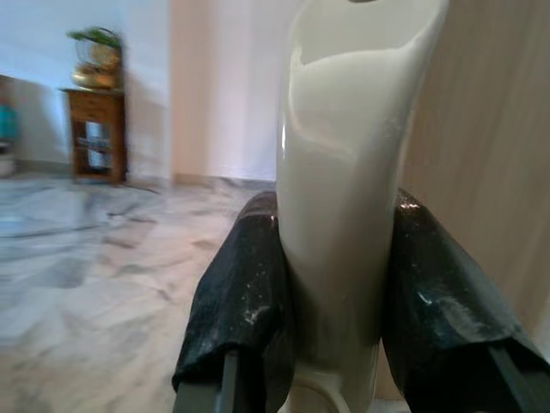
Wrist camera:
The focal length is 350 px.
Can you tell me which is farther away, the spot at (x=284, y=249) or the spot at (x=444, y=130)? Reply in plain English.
Seen from the camera, of the spot at (x=284, y=249) and the spot at (x=444, y=130) the further one is the spot at (x=444, y=130).
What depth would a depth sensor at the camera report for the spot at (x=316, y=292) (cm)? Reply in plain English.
In this image, the depth of the spot at (x=316, y=292) is roughly 6.3 centimetres.
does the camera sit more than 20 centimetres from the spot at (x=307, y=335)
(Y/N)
N
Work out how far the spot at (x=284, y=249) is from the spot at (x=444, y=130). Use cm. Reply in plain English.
From the spot at (x=284, y=249) to the spot at (x=444, y=130) it is 80.1 centimetres.
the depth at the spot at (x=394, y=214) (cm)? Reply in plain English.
Looking through the camera, the spot at (x=394, y=214) is about 6.2 centimetres away.
